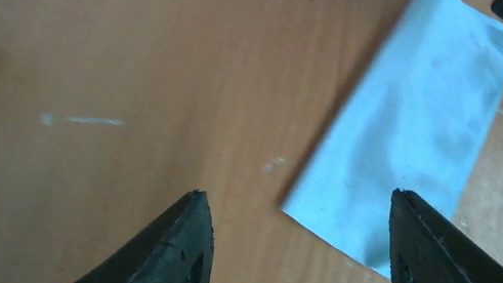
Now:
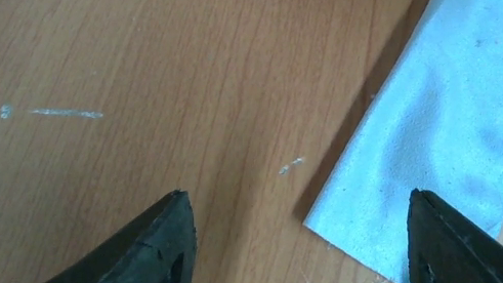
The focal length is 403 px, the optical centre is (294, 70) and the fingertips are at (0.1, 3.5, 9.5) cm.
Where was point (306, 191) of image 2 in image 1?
[286, 184]
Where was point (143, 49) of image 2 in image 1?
[155, 70]
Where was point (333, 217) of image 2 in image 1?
[308, 206]
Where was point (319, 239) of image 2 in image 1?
[295, 224]
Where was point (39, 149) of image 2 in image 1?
[72, 149]
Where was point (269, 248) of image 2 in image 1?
[255, 231]
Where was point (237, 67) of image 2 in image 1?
[230, 84]
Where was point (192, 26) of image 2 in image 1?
[194, 51]
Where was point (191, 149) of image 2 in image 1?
[192, 150]
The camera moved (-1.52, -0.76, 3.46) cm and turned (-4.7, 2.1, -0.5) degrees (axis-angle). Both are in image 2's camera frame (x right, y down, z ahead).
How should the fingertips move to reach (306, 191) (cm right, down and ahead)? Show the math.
Match in image 1: (286, 184)
Lens distortion: small
Without the rotation = (286, 184) rotated by (4.7, -2.1, 0.5) degrees = (271, 149)
Parallax in y = 149 − 191 = -42 px
Pixels from centre = 149 − 70 = 79 px
Depth = (focal length × move down − pixels from centre × move ahead) ÷ parallax = (403 × (-0.76) − 79 × 3.46) ÷ (-42) = (-306.28 − 273.34) ÷ (-42) = -579.62 ÷ (-42) = 13.8 cm
Right of the camera = (x − centre x) × depth ÷ focal length = (306 − 294) × 13.8 ÷ 403 = 0.4 cm
Down from the camera = (y − centre y) × depth ÷ focal length = (191 − 70) × 13.8 ÷ 403 = 4.1 cm
From the fingertips = (right, down, depth) − fingertips = (0.4, 4.1, 13.8) − (0.1, 3.5, 9.5) = (0.3, 0.6, 4.3) cm
Between the fingers? no
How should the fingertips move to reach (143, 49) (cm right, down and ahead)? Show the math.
Match in image 1: (155, 70)
Lens distortion: small, but the parallax is too slight for a reliable depth
Estimated depth ≈ 14.7 cm
Right of the camera = (x − centre x) × depth ÷ focal length = (143 − 294) × 14.7 ÷ 403 = -5.5 cm
Down from the camera = (y − centre y) × depth ÷ focal length = (49 − 70) × 14.7 ÷ 403 = -0.8 cm
From the fingertips = (right, down, depth) − fingertips = (-5.5, -0.8, 14.7) − (0.1, 3.5, 9.5) = (-5.6, -4.3, 5.2) cm
Between the fingers? no
